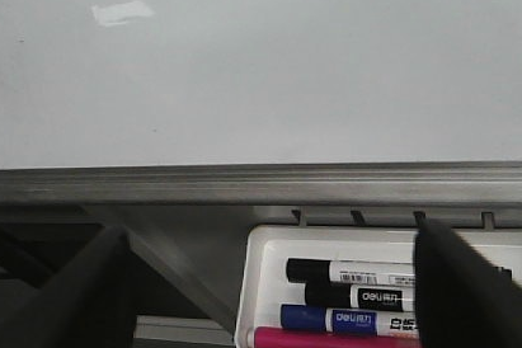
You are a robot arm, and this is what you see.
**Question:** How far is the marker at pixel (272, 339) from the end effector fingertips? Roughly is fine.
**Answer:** 32 cm

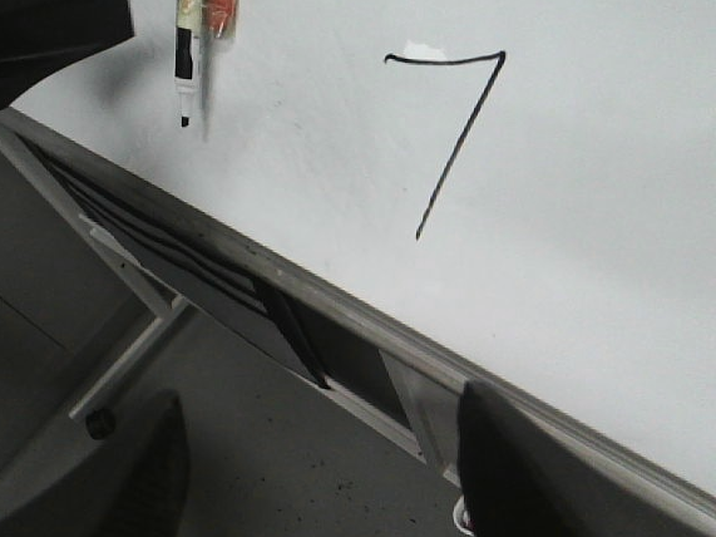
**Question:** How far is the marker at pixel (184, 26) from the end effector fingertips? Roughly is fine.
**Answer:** 30 cm

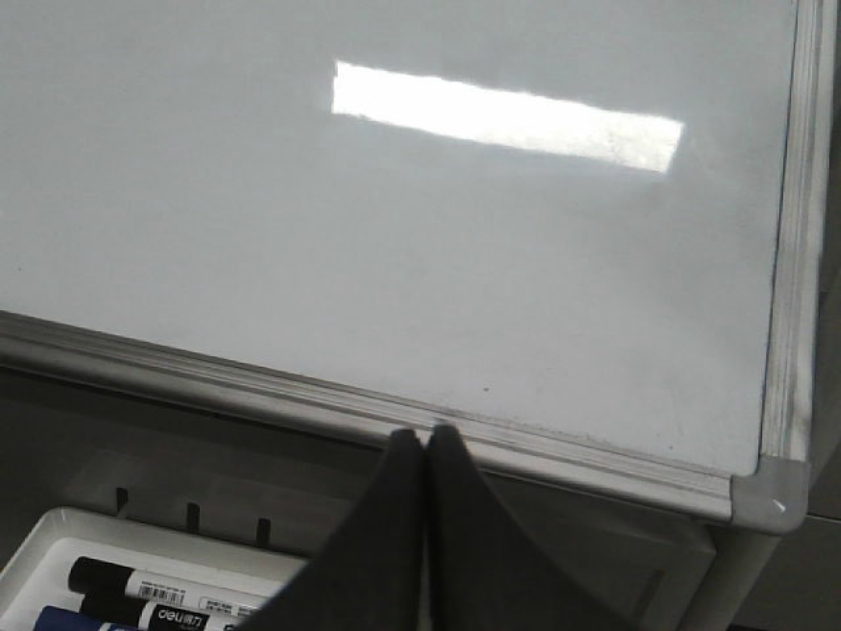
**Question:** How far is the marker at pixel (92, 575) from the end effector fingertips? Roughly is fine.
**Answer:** 32 cm

